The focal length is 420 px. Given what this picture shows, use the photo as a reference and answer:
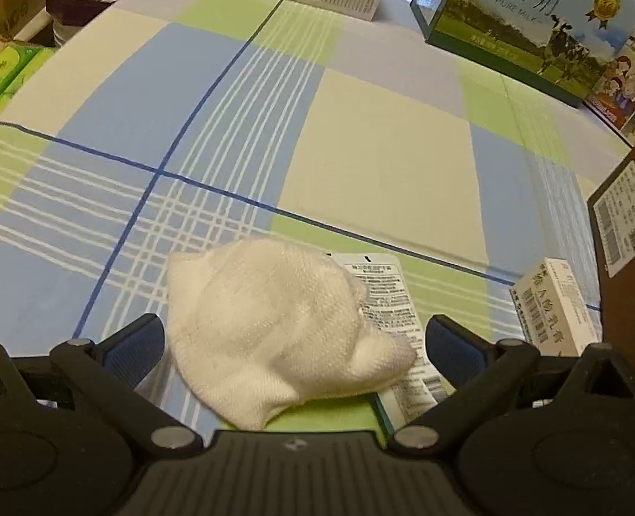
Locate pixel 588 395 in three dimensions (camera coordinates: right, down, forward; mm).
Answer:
(54, 29, 67)

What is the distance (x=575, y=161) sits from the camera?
1.309 feet

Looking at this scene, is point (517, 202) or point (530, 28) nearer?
point (517, 202)

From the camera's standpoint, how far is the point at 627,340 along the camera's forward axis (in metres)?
0.23

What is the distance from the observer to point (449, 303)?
23.7 centimetres

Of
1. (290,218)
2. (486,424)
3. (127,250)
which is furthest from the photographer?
(290,218)

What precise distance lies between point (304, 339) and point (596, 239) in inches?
12.50

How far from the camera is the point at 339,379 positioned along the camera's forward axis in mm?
144

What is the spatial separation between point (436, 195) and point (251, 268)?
0.17m

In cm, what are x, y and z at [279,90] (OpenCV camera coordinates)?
(-2.8, -12.6, 29.5)

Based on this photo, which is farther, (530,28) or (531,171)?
(530,28)

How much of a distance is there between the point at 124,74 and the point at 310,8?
0.23 meters

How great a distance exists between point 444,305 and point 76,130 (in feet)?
0.81

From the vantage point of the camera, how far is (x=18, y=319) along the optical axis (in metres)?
0.15

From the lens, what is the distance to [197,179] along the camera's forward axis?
0.23 m

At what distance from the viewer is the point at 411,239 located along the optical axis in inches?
10.06

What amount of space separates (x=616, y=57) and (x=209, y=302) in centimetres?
64.9

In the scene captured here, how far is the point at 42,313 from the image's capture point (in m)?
0.16

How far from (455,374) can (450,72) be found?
0.39 m

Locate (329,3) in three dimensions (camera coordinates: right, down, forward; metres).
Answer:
(0.016, -0.278, 0.397)

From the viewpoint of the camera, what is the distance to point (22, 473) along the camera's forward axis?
44mm

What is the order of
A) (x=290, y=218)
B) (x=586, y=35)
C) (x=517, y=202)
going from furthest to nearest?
(x=586, y=35) > (x=517, y=202) > (x=290, y=218)

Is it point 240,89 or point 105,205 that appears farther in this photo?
point 240,89
